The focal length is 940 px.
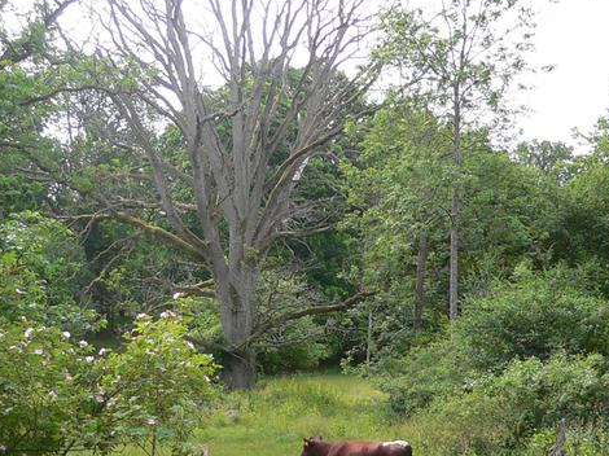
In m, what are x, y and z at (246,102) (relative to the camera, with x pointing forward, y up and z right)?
(37.07, 4.78, -2.20)

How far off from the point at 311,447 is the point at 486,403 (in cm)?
613

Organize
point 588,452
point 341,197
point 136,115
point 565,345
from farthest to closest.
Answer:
point 341,197 → point 136,115 → point 565,345 → point 588,452

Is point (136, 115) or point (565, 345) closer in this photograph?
point (565, 345)

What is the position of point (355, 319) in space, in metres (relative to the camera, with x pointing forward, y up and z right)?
(42.67, -4.18, 2.34)

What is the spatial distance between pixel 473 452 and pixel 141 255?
92.7 feet

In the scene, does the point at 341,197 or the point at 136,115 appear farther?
the point at 341,197

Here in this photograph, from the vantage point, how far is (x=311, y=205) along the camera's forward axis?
127ft

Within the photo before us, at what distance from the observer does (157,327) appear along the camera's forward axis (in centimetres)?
616

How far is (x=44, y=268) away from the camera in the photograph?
19824 mm

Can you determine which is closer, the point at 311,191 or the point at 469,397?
the point at 469,397

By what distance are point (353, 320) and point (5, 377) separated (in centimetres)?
3605

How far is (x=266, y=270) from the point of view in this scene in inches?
1668

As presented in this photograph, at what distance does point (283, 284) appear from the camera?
38217 mm

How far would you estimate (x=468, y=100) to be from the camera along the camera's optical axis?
32.8 meters

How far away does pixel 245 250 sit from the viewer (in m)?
36.2

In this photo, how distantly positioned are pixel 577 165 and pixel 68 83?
88.7ft

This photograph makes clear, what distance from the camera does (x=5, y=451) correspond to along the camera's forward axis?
18.8 ft

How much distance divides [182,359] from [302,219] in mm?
38288

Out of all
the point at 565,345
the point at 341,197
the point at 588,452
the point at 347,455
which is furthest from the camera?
the point at 341,197

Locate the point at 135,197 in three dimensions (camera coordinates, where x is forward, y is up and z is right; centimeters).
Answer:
(3789, 116, -667)

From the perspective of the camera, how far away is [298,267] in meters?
43.1

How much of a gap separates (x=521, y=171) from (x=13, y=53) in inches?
740
